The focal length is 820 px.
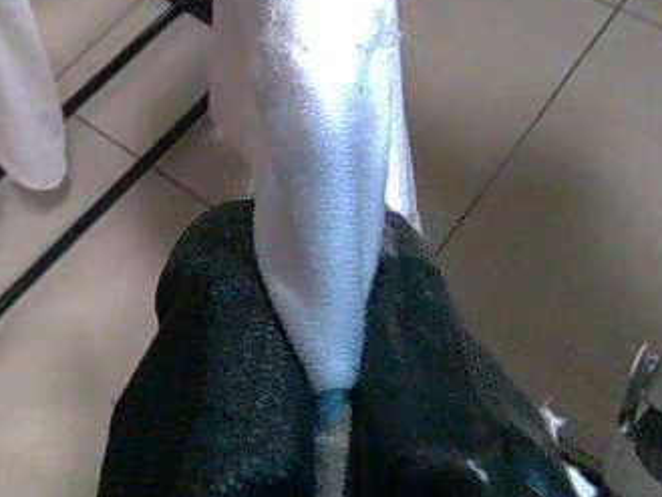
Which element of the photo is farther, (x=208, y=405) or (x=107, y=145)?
(x=107, y=145)

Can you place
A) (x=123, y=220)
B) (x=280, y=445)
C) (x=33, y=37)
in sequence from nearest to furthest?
(x=280, y=445) → (x=33, y=37) → (x=123, y=220)

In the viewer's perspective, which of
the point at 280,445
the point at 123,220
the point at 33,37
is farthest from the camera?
the point at 123,220

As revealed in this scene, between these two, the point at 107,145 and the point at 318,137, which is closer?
the point at 318,137

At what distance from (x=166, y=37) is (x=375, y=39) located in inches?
41.47

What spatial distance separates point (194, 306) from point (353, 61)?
0.081 ft

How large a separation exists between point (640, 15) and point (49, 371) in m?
0.87

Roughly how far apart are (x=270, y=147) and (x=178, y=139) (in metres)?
0.95

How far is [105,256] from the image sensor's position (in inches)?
35.84

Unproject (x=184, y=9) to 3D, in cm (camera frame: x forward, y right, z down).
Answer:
(107.4, -20.0, -32.5)

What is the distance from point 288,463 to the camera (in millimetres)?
62

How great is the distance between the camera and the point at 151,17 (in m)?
1.08

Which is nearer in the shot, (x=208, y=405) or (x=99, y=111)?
(x=208, y=405)

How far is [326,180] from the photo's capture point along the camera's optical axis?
0.210 ft

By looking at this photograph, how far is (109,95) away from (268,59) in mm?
1008

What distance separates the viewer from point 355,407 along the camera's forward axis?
0.07 meters

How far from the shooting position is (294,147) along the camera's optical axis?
0.06m

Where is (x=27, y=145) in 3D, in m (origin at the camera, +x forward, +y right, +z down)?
(0.788, -0.307, -0.102)

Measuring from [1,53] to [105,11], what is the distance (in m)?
0.44

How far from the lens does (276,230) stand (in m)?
0.07

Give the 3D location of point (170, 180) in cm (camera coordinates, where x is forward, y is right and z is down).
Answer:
(95.6, -19.3, -8.0)

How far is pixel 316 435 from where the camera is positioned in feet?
0.22

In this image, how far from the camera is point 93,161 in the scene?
0.97 m
